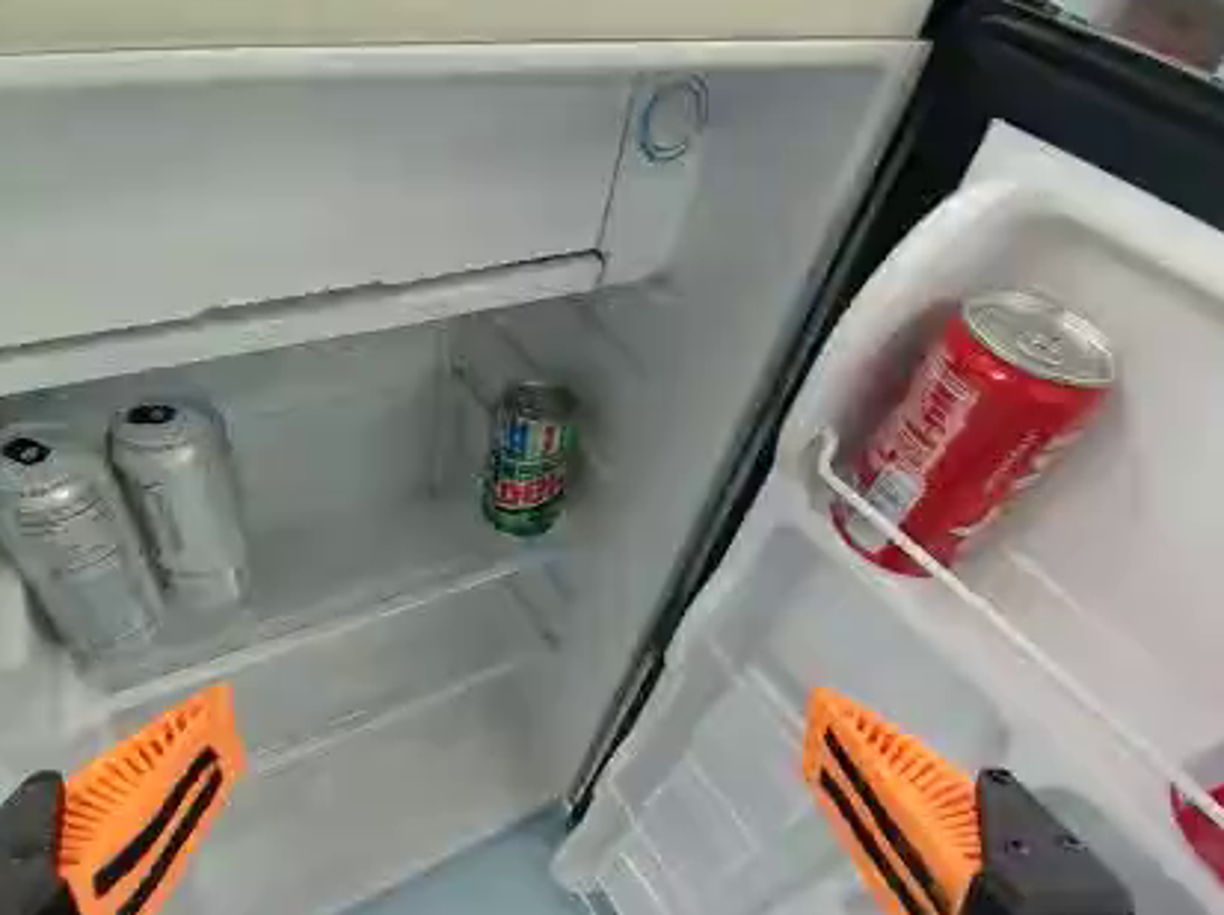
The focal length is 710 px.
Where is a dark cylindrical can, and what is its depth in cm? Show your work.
Position in the image: (1006, 389)
Edges: (916, 371), (1046, 464)
Size in pixels = sqrt((1046 - 916)^2 + (464 - 371)^2) = 160 px
Actual size: about 5.5 cm
Depth = focal length * actual size / size in pixels = 710 * 5.5 / 160 = 24.4 cm
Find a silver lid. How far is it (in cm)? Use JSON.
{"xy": [1032, 330], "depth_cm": 24.3}
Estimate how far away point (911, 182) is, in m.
0.29
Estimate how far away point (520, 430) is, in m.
0.50
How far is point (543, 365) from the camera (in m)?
0.56
